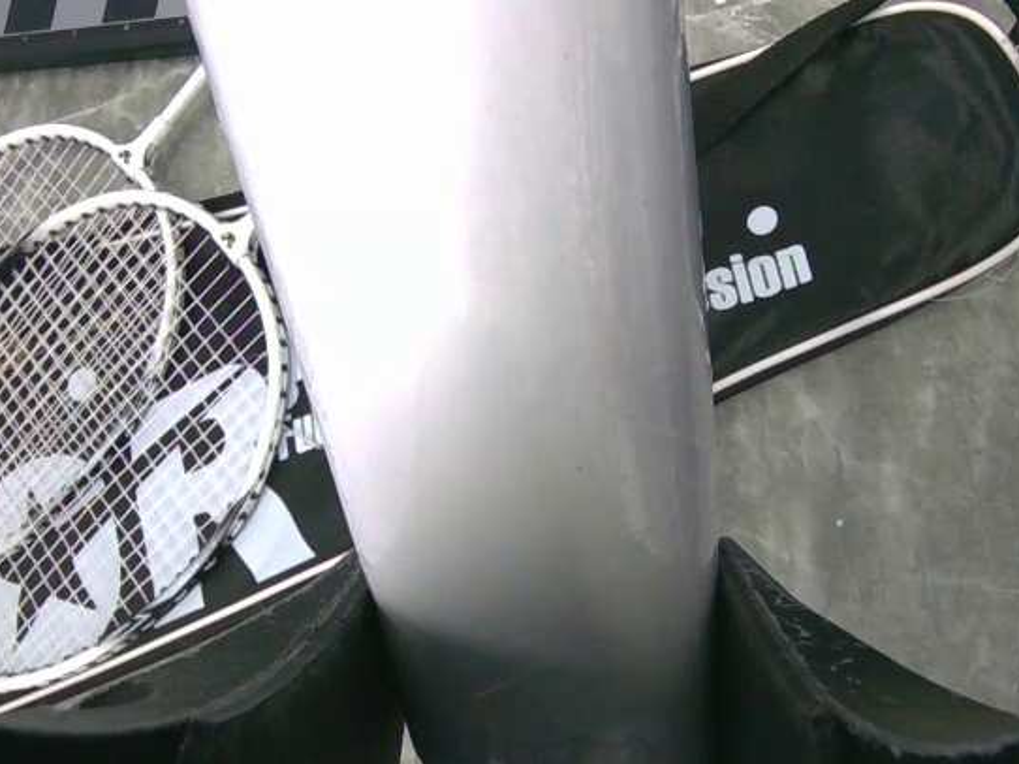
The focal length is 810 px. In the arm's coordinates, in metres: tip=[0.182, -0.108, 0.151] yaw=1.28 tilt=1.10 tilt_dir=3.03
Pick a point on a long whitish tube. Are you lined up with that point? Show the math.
Long whitish tube: at (463, 142)
Spot straight below the gripper: (570, 551)
Offset right in the picture ≈ 0.017 m, after correcting for the viewing angle (in raw pixels, the point is left of the landing spot)
Offset up in the picture ≈ 0.035 m
Picture right, in the arm's axes = (cos(yaw), sin(yaw)) = (cos(1.28), sin(1.28)) = (0.287, 0.958)
Picture up, in the arm's axes = (-sin(yaw), cos(yaw)) = (-0.958, 0.287)
Move = offset right × picture right + offset up × picture up = 0.017 × (0.287, 0.958) + 0.035 × (-0.958, 0.287) = (-0.029, 0.026) m
Goal = tip + move = (0.182, -0.108) + (-0.029, 0.026) = (0.153, -0.082) m
Distance to move = √((-0.029)² + 0.026²) = 0.039 m
Lined up (within 0.02 m)? 0.039 ≥ 0.02, so no
